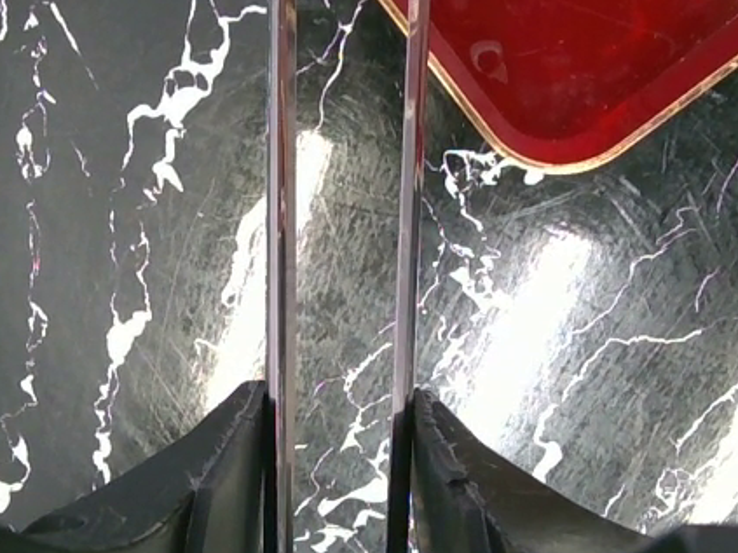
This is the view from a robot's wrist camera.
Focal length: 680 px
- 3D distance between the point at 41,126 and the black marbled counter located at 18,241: 5 cm
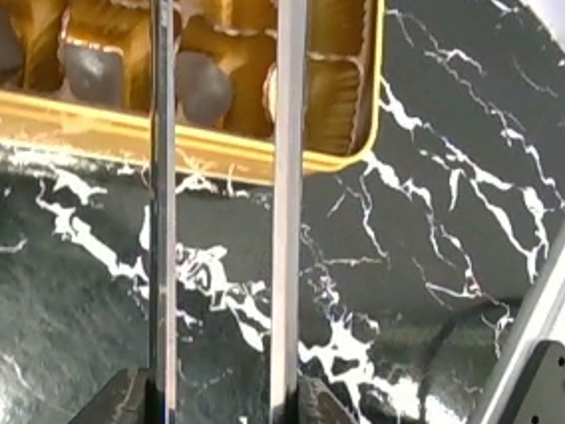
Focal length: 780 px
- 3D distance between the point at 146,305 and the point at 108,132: 8 cm
